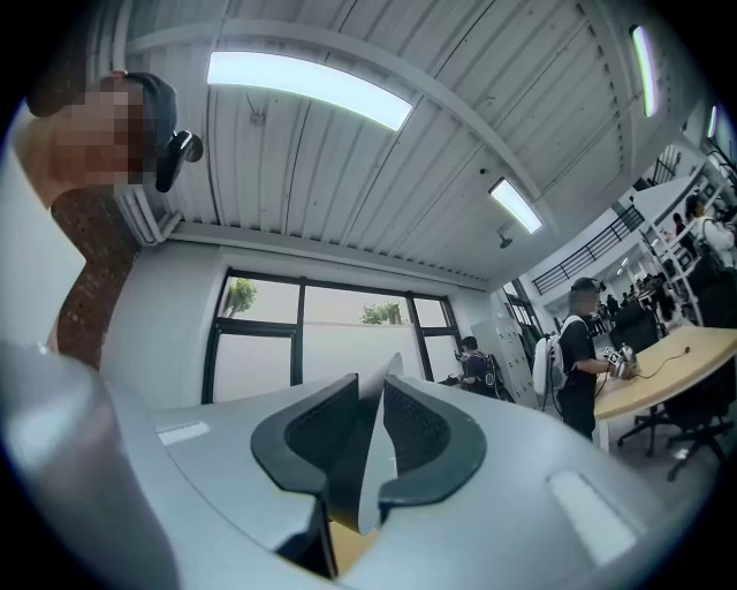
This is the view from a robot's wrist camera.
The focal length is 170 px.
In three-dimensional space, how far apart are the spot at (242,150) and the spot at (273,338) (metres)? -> Approx. 1.81 m.
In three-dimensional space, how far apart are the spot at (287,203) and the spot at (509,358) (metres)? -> Approx. 3.49 m.
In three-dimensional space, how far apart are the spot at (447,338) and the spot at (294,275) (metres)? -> Approx. 2.57 m.
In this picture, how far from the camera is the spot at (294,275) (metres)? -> Approx. 2.13 m.
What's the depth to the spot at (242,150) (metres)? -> Approx. 1.00 m.
